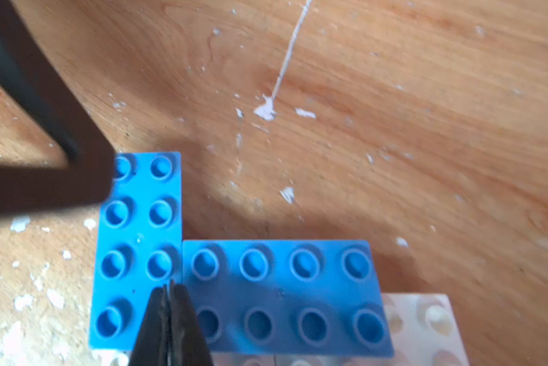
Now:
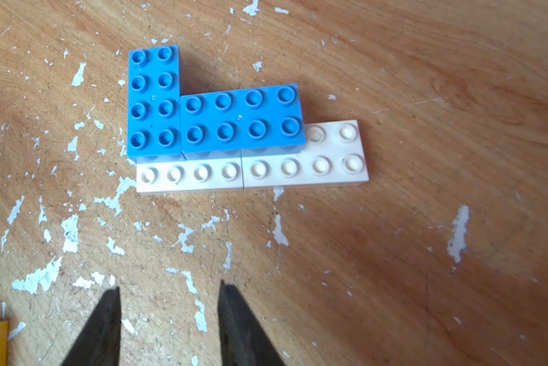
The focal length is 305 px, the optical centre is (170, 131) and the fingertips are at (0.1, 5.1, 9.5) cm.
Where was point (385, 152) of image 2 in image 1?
[501, 333]
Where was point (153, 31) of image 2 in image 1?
[133, 141]
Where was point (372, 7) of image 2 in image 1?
[421, 109]
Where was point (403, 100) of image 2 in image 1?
[499, 245]
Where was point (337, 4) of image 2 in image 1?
[375, 105]
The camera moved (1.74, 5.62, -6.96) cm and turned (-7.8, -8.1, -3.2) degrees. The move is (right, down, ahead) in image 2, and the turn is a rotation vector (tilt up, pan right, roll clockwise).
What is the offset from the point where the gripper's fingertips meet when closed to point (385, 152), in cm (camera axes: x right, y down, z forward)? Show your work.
Match in image 1: (501, 333)
Lens distortion: small
Without the rotation = (501, 333) rotated by (7.8, 8.1, 3.2) degrees = (561, 327)
Shift in x = 561 - 385 = 176 px
Pixels from centre = 561 - 170 = 391 px
Depth = (focal length · move right - pixels from centre · move ahead) / shift = (305 · 1.74 - 391 · (-6.96)) / 176 = (530.7 - (-2721.36)) / 176 = 3252.06 / 176 = 18.5 cm
Right of the camera = (x - centre x) · depth / focal length = (385 - 170) · 18.5 / 305 = 13.0 cm
Down from the camera = (y - centre y) · depth / focal length = (152 - 131) · 18.5 / 305 = 1.3 cm
Offset = (right, down, depth) - fingertips = (13.0, 1.3, 18.5) - (0.1, 5.1, 9.5) = (12.9, -3.8, 9.0) cm
Between the fingers? no
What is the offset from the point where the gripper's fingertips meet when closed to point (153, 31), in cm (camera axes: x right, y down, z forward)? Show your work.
Match in image 1: (133, 141)
Lens distortion: small, but non-square pixels can throw off triangulation
Estimated depth ≈ 24.5 cm
Right of the camera ≈ -1.3 cm
Down from the camera ≈ -7.5 cm
Offset = (right, down, depth) - fingertips = (-1.3, -7.5, 24.5) - (0.1, 5.1, 9.5) = (-1.4, -12.6, 15.0) cm
Between the fingers? no
